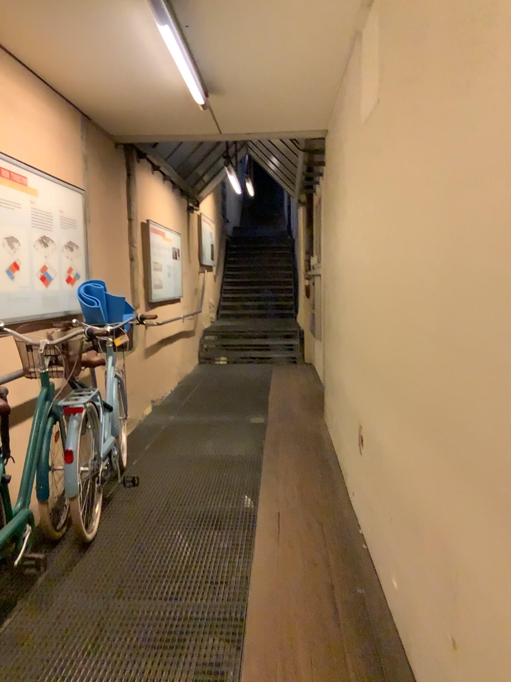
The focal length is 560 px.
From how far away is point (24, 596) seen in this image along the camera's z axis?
7.64 ft

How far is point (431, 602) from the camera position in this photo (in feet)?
5.39

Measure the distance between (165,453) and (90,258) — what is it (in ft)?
5.14

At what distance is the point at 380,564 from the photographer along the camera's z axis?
236 centimetres

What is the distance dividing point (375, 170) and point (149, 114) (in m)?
2.26

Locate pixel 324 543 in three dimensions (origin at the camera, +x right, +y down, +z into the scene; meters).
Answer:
(0.36, 1.07, 2.88)

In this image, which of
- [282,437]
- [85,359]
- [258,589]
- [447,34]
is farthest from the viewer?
[282,437]

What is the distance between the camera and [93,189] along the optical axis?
173 inches

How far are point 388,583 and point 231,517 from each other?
116 centimetres

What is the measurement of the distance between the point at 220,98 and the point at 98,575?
3.01 metres

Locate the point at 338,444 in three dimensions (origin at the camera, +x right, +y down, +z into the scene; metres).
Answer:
(0.57, 0.76, 3.85)

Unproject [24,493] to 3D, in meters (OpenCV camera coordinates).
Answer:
(-1.17, 0.80, 2.86)

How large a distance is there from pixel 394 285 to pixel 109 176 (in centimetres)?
337

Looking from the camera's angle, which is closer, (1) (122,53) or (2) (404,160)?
(2) (404,160)

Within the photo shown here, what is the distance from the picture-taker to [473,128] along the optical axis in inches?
51.2

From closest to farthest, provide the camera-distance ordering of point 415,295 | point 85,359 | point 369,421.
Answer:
point 415,295
point 369,421
point 85,359

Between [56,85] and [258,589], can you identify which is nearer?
[258,589]

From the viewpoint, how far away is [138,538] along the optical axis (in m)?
2.97

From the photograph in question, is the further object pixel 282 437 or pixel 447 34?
pixel 282 437

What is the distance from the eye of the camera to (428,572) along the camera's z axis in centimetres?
167

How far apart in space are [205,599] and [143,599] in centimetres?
26

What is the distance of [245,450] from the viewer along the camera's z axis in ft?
14.0

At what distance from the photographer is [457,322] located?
4.67 ft
